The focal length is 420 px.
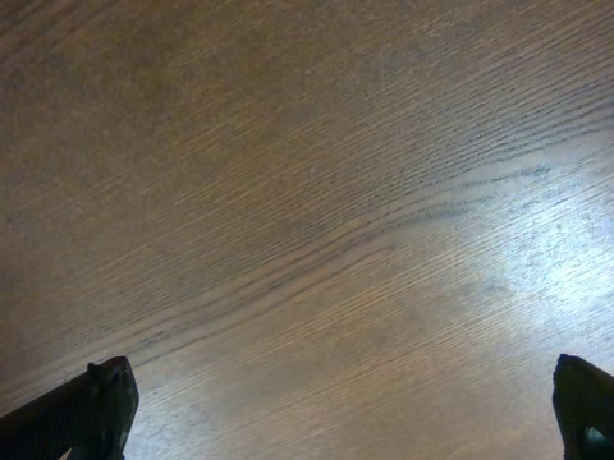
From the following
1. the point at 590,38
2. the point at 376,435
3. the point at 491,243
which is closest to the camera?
the point at 590,38

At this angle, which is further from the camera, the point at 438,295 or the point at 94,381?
the point at 438,295

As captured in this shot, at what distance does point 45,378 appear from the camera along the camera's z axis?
0.883ft

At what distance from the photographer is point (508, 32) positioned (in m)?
0.196

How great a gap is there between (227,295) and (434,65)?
0.170 metres

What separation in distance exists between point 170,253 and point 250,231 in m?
0.047

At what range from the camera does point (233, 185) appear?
224mm

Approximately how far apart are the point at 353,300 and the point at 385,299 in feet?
0.064

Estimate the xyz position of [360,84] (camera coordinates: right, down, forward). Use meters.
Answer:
(0.027, -0.072, 0.205)

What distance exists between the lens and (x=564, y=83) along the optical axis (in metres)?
0.204

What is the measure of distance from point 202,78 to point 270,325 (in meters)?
0.144

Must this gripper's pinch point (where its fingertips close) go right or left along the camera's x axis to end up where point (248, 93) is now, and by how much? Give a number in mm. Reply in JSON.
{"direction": "left", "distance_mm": 35}

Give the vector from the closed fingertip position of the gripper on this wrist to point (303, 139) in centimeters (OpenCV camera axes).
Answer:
(-0.8, -8.1, 12.0)

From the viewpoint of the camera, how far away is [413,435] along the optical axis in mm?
292

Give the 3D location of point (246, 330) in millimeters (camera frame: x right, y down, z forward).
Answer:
(-37, 61, 257)

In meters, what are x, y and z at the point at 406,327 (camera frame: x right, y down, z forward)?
(0.063, 0.062, 0.258)

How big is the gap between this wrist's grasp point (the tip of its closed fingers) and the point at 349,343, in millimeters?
172

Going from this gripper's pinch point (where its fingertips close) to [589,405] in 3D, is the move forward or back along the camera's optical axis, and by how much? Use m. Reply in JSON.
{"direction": "back", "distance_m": 0.017}

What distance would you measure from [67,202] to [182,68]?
0.095 m

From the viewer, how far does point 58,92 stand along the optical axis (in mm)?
207

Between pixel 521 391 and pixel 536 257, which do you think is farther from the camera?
pixel 521 391

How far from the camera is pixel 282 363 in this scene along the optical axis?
26.7cm

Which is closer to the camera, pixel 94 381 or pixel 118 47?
pixel 94 381

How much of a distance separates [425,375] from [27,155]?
0.865 feet

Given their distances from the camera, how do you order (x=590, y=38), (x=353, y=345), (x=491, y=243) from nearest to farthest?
(x=590, y=38) < (x=491, y=243) < (x=353, y=345)

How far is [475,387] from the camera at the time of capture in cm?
27.7

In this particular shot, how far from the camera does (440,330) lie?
25.9cm
